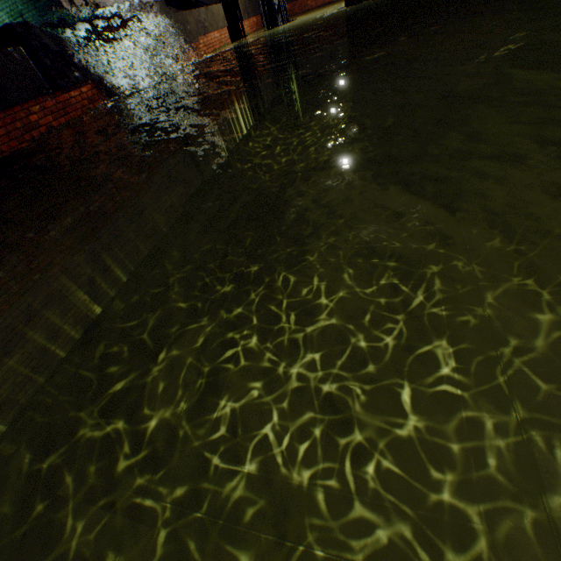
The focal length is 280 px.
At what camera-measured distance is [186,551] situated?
359cm

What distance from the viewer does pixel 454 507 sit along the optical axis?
3.32 metres

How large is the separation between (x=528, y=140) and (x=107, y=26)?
11924 mm

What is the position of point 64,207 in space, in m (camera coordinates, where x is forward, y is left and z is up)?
(5.41, 4.17, 1.41)

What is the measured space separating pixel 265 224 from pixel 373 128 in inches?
231

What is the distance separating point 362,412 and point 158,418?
3450 mm

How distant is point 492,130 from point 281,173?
6.67 metres

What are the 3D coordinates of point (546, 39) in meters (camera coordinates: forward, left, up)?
(7.16, -6.79, 6.16)

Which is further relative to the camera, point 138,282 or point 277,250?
point 277,250

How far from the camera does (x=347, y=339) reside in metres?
5.33

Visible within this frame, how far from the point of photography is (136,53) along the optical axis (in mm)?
7215

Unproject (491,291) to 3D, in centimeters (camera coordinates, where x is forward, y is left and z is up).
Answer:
(493, -371, -19)

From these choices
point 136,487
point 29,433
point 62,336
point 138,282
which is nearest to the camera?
point 136,487

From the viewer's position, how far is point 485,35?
8.52m

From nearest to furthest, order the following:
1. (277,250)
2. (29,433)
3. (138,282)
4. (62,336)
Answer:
(29,433) < (62,336) < (138,282) < (277,250)

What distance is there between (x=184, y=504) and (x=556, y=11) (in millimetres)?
12828

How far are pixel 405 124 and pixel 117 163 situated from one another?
9414 mm

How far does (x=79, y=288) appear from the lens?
18.5ft

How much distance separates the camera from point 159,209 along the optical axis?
25.4ft

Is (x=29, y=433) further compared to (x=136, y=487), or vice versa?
(x=29, y=433)

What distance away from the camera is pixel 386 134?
33.0 ft

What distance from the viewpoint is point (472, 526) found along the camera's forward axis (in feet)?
10.3

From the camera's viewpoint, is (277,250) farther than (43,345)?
Yes
